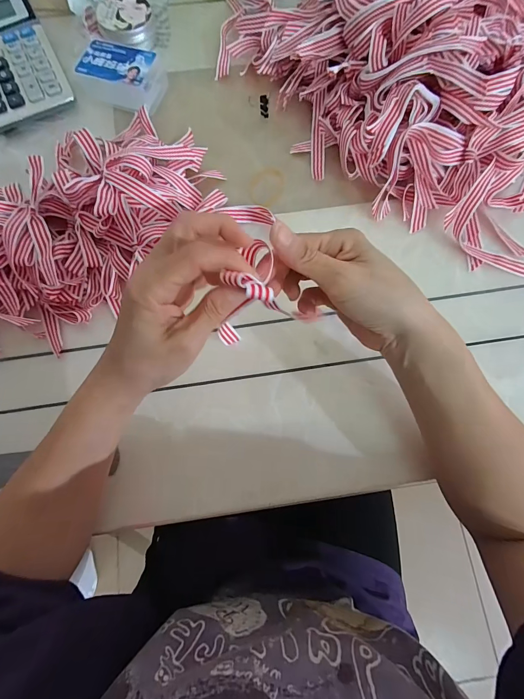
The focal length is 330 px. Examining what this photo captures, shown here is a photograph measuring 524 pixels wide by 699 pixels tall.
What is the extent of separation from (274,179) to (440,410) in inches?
11.58

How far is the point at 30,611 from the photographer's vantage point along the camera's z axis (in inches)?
8.04

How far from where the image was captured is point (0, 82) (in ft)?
1.26

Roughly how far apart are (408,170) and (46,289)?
0.39 metres

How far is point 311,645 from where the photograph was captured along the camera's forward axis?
0.777 feet

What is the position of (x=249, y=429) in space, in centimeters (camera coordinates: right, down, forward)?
(-1.1, 7.3, 30.6)

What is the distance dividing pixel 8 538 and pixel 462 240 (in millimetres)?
463

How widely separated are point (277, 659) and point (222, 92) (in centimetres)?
55.4

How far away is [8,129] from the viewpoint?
0.39 m

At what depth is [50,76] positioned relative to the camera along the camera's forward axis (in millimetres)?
389

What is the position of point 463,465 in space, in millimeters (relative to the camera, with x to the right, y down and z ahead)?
(147, 85, 243)

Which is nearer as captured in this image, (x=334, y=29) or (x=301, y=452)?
(x=301, y=452)

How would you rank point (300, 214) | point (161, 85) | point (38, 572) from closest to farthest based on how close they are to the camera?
point (38, 572) → point (300, 214) → point (161, 85)

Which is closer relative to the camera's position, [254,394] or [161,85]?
[254,394]

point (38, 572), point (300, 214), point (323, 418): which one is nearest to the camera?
point (38, 572)

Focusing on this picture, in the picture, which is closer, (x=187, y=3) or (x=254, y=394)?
(x=254, y=394)

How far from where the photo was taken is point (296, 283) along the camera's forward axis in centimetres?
25.1

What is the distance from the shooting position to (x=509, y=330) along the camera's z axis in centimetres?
32.9

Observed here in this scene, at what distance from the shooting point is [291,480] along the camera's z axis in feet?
0.95

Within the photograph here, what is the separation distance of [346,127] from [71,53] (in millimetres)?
345

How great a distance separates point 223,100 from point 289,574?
0.59 m

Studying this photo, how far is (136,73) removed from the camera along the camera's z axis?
36.9 cm

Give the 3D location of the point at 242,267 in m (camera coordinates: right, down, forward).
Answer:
(-0.011, -0.047, 0.192)
